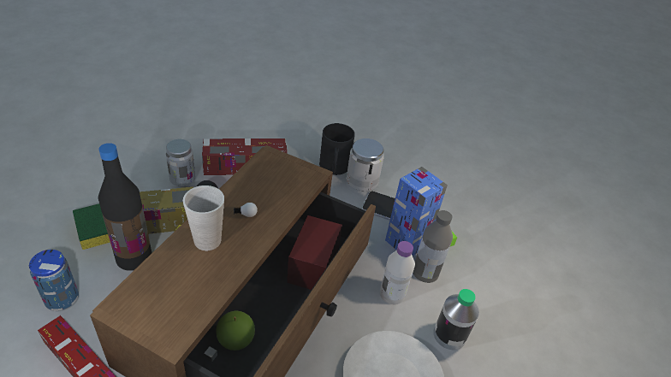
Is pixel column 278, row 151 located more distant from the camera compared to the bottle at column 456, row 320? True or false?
True

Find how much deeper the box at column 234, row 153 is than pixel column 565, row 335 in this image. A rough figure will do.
Depth difference is 22 centimetres.

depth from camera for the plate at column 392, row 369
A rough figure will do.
100 centimetres or so.

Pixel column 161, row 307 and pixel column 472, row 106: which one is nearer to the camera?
Pixel column 161, row 307 is nearer.

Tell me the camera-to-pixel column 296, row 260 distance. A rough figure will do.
Maybe 105 centimetres.

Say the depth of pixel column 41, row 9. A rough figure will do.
Estimated at 193 centimetres.

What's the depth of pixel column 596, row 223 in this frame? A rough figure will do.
Depth: 136 centimetres.

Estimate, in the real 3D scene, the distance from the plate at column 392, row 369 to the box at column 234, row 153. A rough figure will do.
Best guess: 65 centimetres.

